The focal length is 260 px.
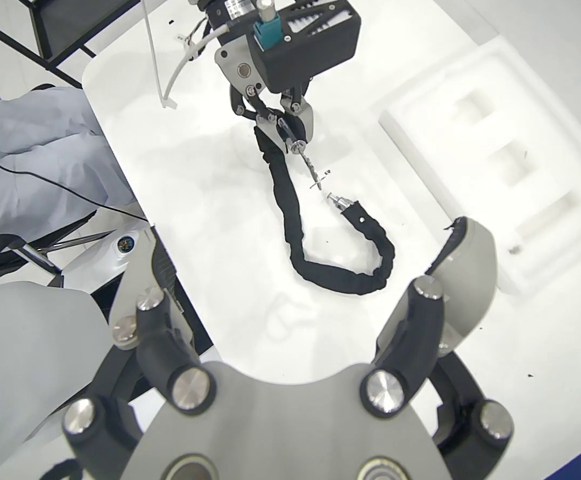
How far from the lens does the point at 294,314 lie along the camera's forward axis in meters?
0.39

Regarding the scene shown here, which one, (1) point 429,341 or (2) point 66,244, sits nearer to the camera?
(1) point 429,341

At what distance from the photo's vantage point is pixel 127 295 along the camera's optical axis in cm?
9.6

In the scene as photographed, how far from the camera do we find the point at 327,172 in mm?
384

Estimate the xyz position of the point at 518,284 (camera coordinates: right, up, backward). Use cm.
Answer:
(28.2, -5.7, -30.1)

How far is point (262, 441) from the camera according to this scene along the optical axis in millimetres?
53

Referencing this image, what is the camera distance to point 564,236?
11.72 inches

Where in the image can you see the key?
(309, 162)

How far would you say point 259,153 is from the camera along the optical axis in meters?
0.40

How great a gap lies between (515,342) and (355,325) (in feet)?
0.72

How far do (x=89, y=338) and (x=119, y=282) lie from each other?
1.197 ft

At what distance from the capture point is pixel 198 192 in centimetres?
42.0

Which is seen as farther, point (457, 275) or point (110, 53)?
point (110, 53)

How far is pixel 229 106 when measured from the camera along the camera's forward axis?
0.41 metres

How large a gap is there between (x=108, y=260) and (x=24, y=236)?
19.3cm

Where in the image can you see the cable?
(339, 278)

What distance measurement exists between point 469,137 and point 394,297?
0.24 meters

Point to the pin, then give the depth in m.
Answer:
(336, 201), 0.377 m

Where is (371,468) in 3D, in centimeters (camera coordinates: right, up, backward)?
(1.5, -4.2, -4.9)
